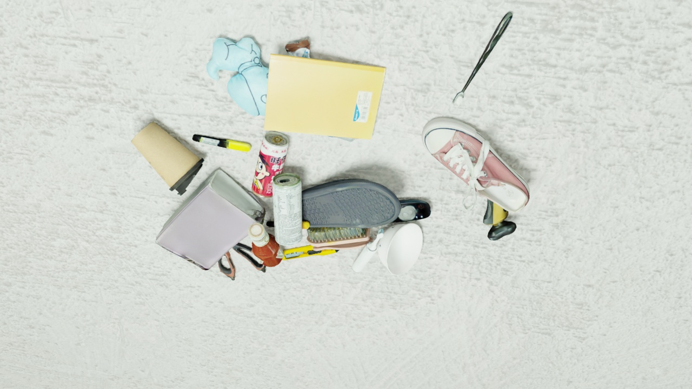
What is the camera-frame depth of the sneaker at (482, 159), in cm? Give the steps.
Edges: (428, 121), (526, 204)
True size across the line of sight ≈ 23.7 cm
Size in pixels = √((526 − 428)² + (204 − 121)²) = 128 px
Focal length ≈ 500 px
Depth = focal length × true size ÷ size in pixels = 500 × 23.7 ÷ 128 = 92.6 cm
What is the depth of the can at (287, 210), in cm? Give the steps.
Edges: (287, 173), (287, 247)
True size across the line of sight ≈ 15.1 cm
Size in pixels = 247 − 173 = 74 px
Depth = focal length × true size ÷ size in pixels = 500 × 15.1 ÷ 74 = 102.0 cm
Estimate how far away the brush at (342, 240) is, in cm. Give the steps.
Edges: (306, 238), (370, 238)
True size across the line of sight ≈ 13.8 cm
Size in pixels = 370 − 306 = 64 px
Depth = focal length × true size ÷ size in pixels = 500 × 13.8 ÷ 64 = 107.8 cm
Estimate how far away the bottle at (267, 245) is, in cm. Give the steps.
Edges: (251, 225), (276, 265)
True size across the line of sight ≈ 10.3 cm
Size in pixels = √((276 − 251)² + (265 − 225)²) = 47 px
Depth = focal length × true size ÷ size in pixels = 500 × 10.3 ÷ 47 = 109.6 cm
